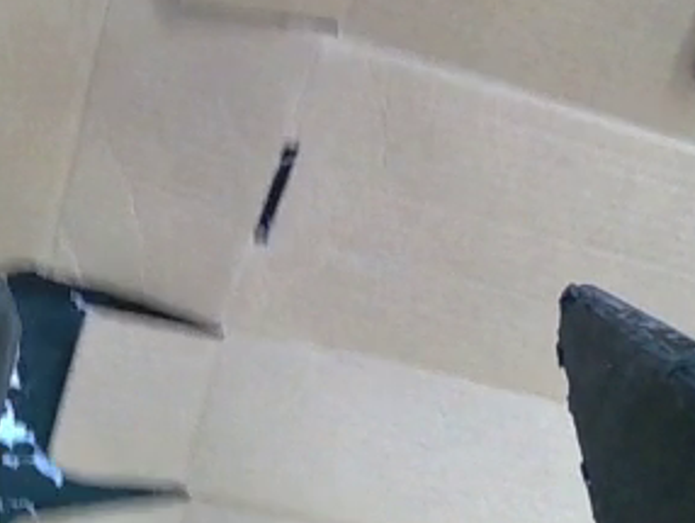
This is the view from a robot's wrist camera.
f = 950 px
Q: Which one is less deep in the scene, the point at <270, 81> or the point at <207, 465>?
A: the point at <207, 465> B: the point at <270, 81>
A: B
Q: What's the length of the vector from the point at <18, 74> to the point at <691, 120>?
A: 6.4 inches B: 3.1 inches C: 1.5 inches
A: A
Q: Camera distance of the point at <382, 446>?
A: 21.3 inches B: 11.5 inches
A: B
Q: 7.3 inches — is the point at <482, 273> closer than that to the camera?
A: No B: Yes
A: A
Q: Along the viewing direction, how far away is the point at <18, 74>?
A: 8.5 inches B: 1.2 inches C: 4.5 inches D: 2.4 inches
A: A
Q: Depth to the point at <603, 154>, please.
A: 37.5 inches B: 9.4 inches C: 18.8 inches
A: B
